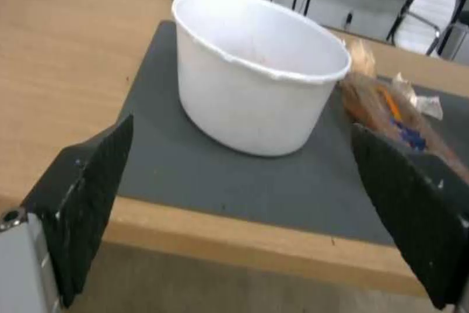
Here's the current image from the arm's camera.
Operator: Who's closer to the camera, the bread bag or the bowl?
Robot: It's the bowl.
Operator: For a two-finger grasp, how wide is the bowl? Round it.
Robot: I'd put it at 18cm.
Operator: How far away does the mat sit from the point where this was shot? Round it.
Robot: Somewhere near 31cm.
